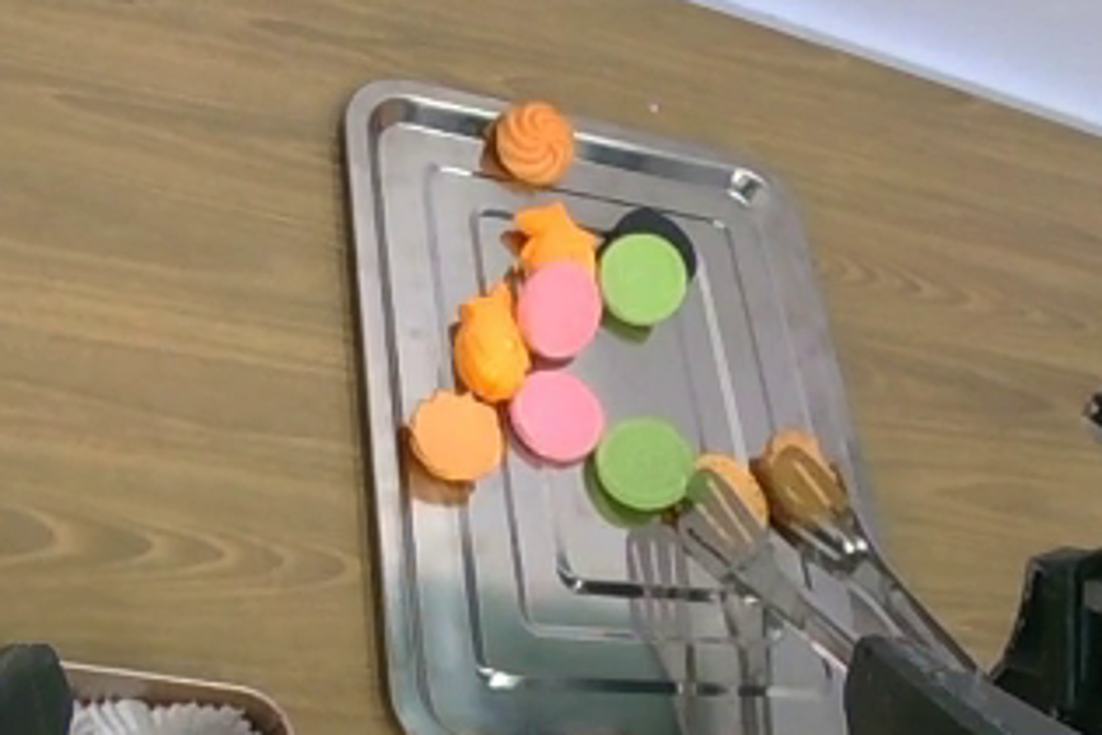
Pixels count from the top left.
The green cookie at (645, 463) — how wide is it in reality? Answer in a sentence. That'd be about 4.2 cm.
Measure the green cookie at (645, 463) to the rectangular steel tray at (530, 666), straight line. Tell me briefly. Just about 11.5 cm.
